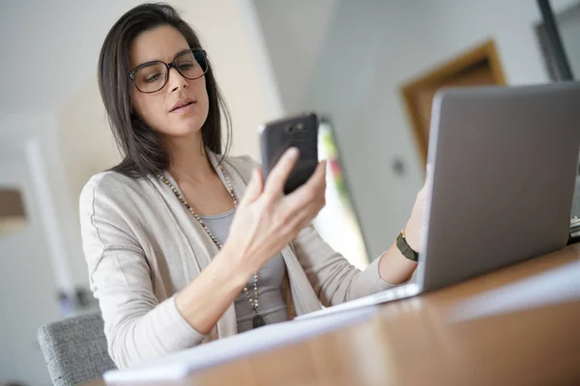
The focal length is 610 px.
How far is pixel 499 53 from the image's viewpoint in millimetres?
4438

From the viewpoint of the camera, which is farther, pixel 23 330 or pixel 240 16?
pixel 23 330

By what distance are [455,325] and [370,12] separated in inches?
193

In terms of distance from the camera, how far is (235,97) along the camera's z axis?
4.26 metres

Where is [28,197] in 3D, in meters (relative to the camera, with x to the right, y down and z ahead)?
(-2.99, 0.05, 7.02)

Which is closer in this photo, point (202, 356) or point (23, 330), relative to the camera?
point (202, 356)

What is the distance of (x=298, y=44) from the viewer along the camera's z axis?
459 centimetres

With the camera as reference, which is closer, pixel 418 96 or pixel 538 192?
pixel 538 192

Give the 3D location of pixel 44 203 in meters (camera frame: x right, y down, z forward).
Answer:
(-2.53, 0.10, 6.32)

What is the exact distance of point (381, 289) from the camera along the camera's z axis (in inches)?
47.7

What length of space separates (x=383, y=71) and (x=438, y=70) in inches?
22.3

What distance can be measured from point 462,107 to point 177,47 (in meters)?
0.80

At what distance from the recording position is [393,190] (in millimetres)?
5438

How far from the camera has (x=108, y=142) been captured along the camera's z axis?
4.89m

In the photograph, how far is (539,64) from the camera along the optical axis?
409 centimetres

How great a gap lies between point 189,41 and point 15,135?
5206 mm

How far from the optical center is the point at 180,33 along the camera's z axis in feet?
4.69

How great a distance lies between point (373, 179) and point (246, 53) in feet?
6.49

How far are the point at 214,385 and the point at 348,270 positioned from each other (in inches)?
34.8

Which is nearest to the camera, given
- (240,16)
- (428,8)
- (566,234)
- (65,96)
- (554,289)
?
(554,289)

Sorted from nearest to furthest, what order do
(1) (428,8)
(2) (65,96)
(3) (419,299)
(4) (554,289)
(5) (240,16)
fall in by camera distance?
(4) (554,289)
(3) (419,299)
(5) (240,16)
(1) (428,8)
(2) (65,96)

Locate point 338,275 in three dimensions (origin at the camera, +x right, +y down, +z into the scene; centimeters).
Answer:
(11, 19, 141)

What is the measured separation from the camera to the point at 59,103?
5910 millimetres
